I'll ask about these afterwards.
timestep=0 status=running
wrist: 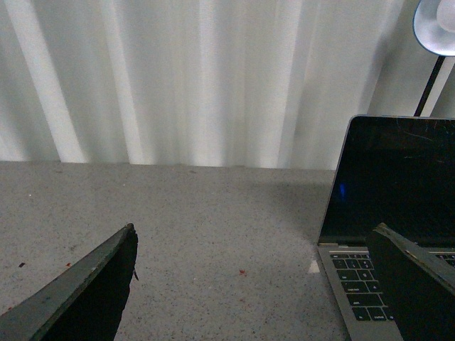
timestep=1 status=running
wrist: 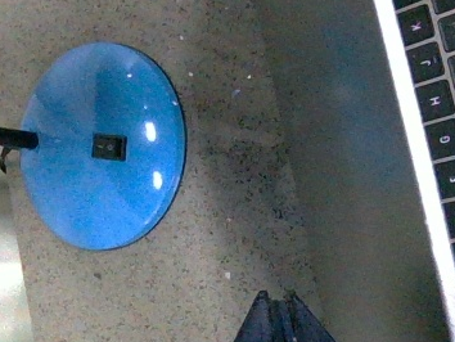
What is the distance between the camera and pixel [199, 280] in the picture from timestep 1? 31.5 centimetres
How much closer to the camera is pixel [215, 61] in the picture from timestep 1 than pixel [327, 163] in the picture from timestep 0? 33.9 centimetres
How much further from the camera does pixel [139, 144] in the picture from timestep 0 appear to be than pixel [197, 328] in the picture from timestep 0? 28.8 centimetres
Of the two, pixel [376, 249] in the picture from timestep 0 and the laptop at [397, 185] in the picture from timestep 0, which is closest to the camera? pixel [376, 249] in the picture from timestep 0
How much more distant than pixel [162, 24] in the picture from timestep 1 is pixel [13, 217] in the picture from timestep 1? 6.2 centimetres
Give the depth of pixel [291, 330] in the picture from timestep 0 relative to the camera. 32.3 centimetres
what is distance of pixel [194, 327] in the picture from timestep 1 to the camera 31.6 centimetres
